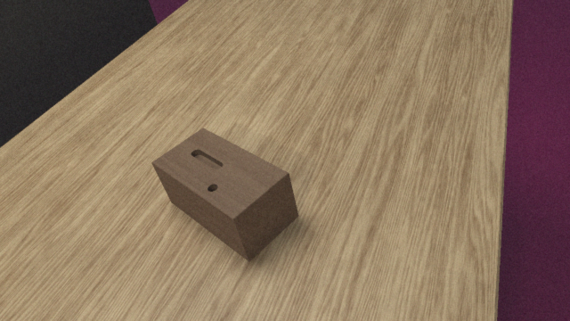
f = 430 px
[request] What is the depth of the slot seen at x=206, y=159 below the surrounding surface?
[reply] 7 mm
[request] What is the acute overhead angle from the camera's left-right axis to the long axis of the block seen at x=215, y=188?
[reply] 44 degrees
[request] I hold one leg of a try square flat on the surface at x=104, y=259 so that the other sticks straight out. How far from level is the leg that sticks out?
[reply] 90 degrees
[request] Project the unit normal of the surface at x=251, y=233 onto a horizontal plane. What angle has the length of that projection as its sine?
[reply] 90 degrees
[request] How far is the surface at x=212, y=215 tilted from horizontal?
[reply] 90 degrees
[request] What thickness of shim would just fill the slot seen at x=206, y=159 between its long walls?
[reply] 10 mm
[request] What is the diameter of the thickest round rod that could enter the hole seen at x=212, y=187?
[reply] 9 mm
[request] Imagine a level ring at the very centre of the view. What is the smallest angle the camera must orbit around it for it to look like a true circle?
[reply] 50 degrees
